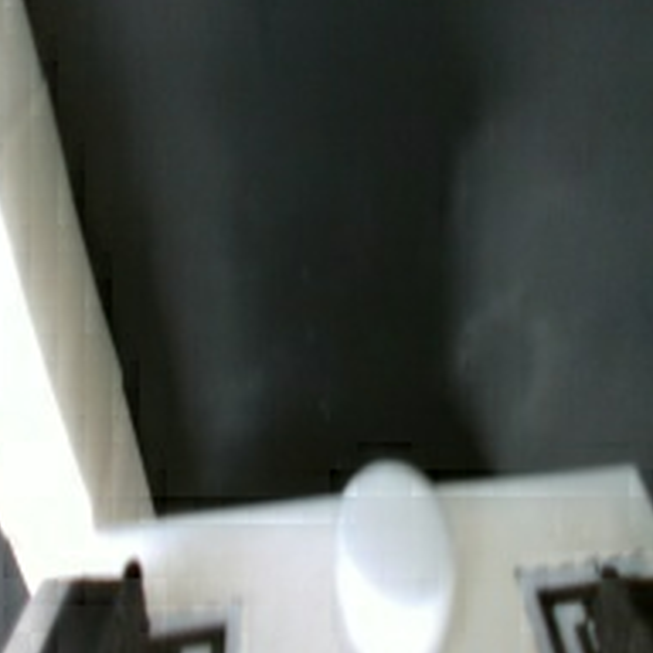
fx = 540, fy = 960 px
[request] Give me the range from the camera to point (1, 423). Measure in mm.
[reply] 118 mm.
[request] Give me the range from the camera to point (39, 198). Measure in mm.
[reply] 118 mm.
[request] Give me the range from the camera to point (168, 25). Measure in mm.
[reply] 122 mm.
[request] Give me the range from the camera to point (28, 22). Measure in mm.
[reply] 119 mm.
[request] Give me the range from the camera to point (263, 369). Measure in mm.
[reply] 154 mm.
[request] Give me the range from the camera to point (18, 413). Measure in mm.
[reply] 118 mm.
